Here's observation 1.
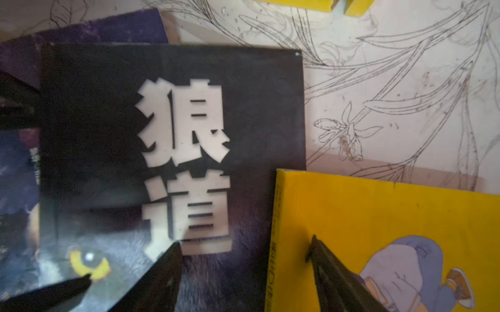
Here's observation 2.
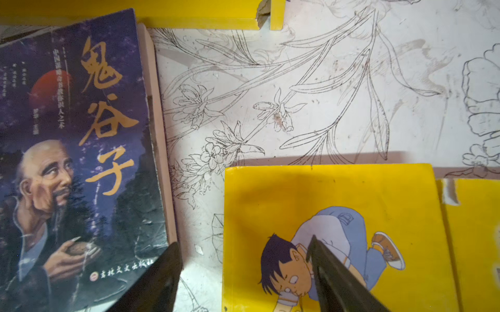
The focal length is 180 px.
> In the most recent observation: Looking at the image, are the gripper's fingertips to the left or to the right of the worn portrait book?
left
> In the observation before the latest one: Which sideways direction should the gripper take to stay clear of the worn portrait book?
right
